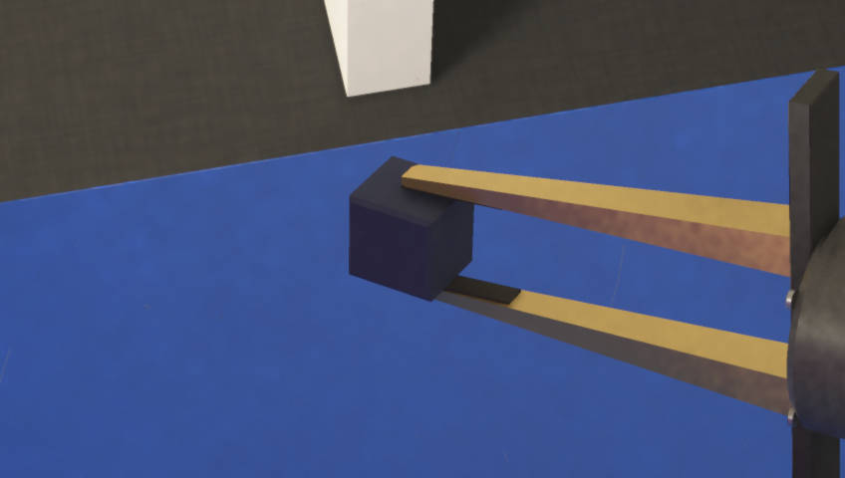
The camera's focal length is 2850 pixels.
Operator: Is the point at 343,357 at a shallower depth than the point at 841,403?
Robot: no
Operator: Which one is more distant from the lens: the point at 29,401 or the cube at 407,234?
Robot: the point at 29,401
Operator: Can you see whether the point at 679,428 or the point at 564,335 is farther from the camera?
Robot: the point at 679,428
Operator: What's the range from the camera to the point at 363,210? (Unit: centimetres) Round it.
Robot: 75 cm
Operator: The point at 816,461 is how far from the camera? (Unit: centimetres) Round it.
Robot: 72 cm
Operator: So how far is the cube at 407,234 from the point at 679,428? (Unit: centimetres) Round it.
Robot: 15 cm
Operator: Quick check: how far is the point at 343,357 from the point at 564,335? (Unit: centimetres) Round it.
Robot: 14 cm
